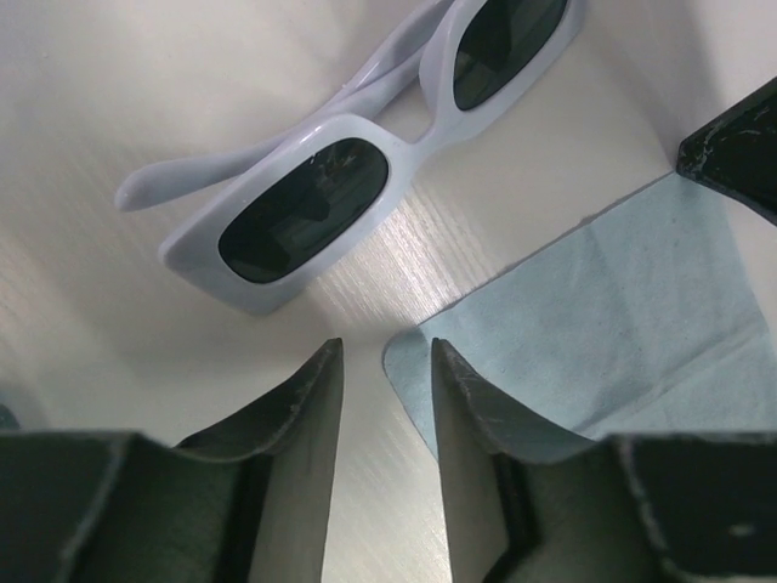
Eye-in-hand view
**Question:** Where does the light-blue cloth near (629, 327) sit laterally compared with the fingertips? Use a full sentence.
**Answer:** Centering the tool tip on the light-blue cloth near (629, 327) calls for a sideways translation of 8.8 centimetres to the right.

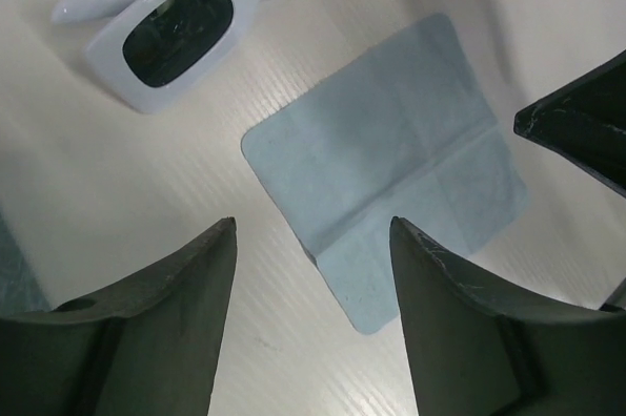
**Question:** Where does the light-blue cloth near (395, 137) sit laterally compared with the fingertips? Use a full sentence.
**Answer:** Centering the tool tip on the light-blue cloth near (395, 137) calls for a sideways translation of 4.4 centimetres to the right.

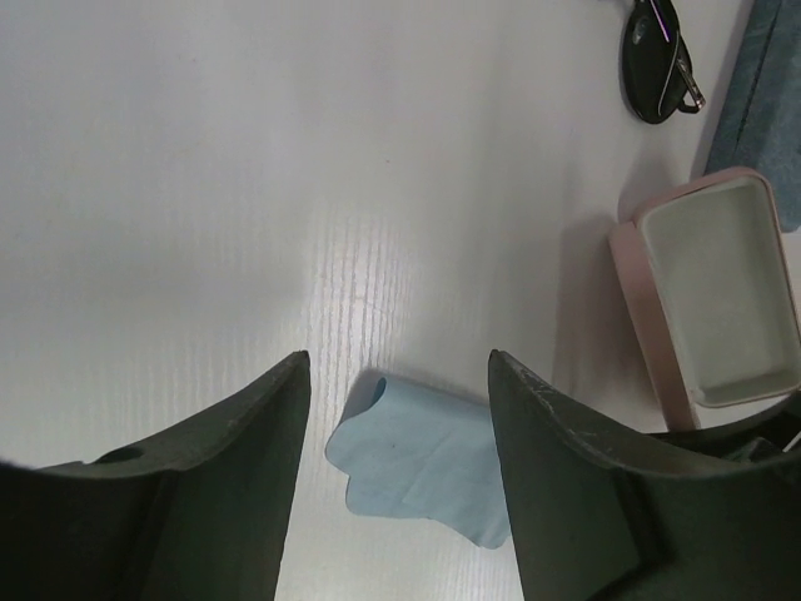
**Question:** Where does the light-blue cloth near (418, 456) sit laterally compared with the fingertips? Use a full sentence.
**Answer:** Centering the tool tip on the light-blue cloth near (418, 456) calls for a sideways translation of 1.2 centimetres to the right.

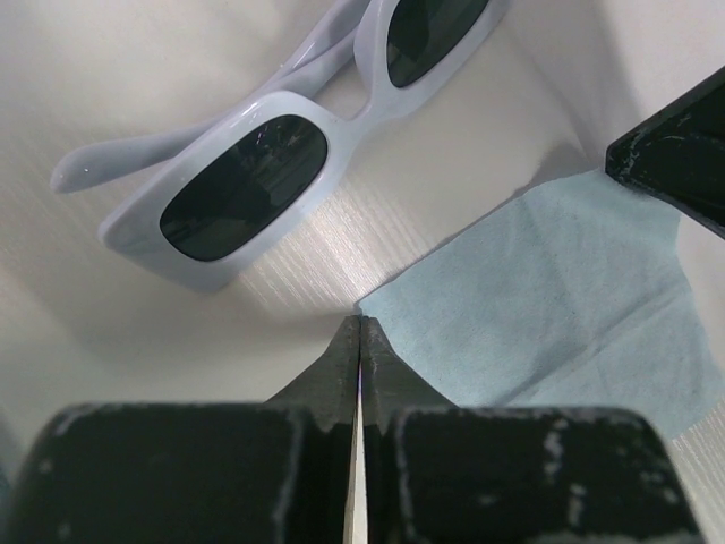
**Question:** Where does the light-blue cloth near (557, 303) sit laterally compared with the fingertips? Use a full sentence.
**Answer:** Centering the tool tip on the light-blue cloth calls for a sideways translation of 7.5 centimetres to the right.

